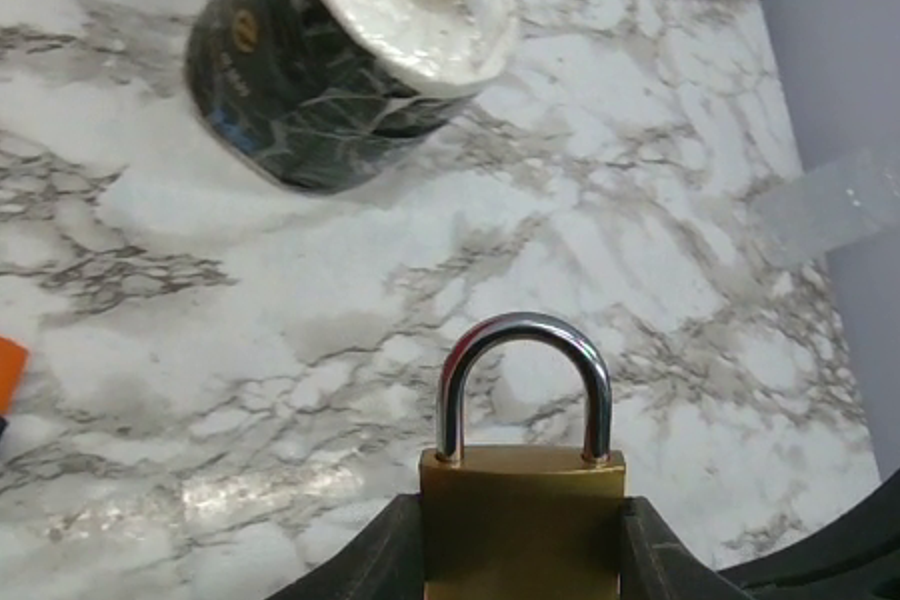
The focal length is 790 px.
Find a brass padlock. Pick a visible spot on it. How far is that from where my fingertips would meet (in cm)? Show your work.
Where the fingertips would meet: at (523, 518), depth ≈ 14.9 cm
Brass padlock: at (519, 519), depth ≈ 13.8 cm
Ahead = object depth - fingertip depth = 13.8 - 14.9 = -1.1 cm
Right of the fingertips ≈ 0.0 cm
Down from the fingertips ≈ -0.1 cm
Straight-line distance = √(ahead² + right² + down²) = √((-1.1)² + 0.0² + (-0.1)²) = 1.1 cm
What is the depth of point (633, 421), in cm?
48.2
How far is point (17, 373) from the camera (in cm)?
25.1
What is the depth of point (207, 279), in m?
0.32
